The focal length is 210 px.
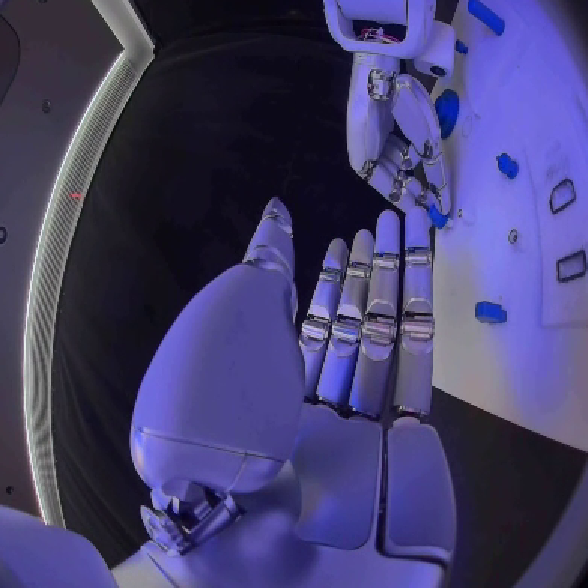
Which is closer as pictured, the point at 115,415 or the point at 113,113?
the point at 115,415

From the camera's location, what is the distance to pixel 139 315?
0.583 meters

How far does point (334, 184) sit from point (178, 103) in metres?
0.789

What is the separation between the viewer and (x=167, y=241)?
60.6 centimetres

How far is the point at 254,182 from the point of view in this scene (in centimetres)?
61.2

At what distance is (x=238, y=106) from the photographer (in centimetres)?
65.0

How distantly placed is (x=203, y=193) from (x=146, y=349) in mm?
477

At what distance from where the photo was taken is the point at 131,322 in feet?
1.906

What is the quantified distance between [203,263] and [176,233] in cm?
14.6

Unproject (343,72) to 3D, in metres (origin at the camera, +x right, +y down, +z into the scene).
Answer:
(0.226, -0.727, 0.639)

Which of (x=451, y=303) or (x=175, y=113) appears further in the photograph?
(x=175, y=113)

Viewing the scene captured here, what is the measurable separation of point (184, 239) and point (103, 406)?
65.5 cm

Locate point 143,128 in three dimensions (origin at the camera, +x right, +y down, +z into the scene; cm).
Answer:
(-71.4, -64.0, 67.9)

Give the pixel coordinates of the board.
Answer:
[528,312]

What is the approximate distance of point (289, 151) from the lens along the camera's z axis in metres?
0.618

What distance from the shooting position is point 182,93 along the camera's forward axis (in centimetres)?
68.3

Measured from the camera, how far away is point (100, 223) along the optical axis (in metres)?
0.640

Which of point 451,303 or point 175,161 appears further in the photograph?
point 175,161
